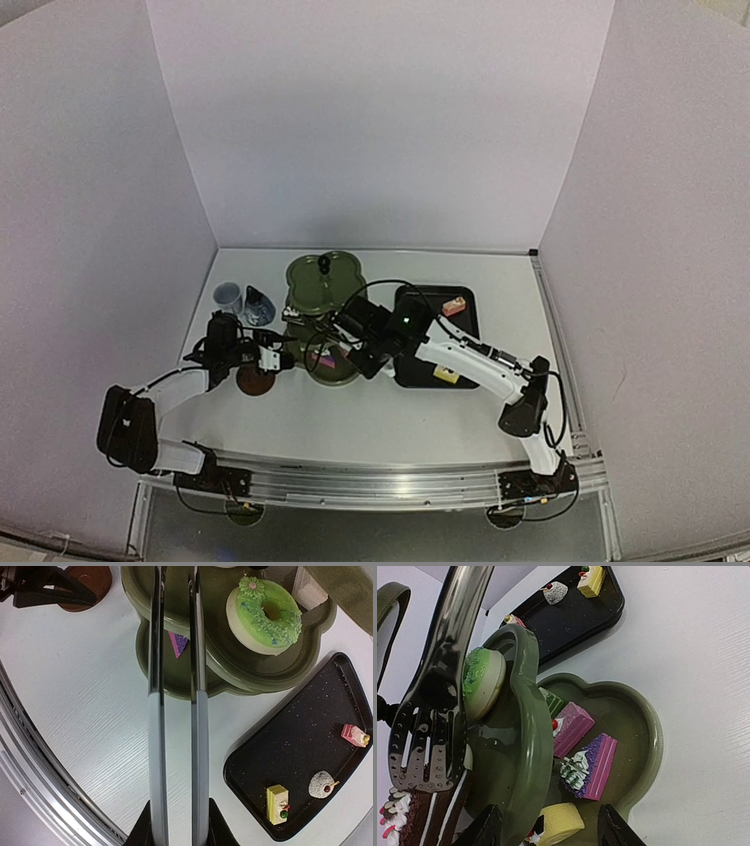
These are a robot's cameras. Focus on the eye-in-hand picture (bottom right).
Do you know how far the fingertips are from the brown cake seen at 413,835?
3.0 inches

